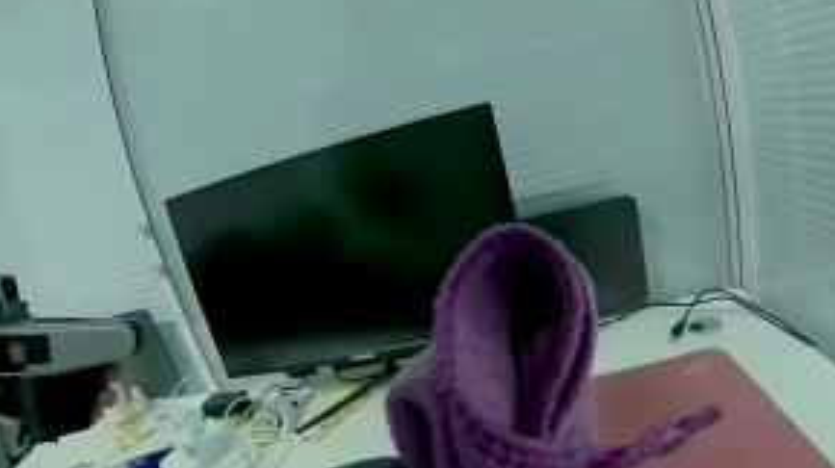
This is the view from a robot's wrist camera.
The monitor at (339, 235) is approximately 340 millimeters in width.
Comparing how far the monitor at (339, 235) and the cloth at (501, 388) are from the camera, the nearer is the cloth.
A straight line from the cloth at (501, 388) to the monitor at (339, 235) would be 646 millimeters long.
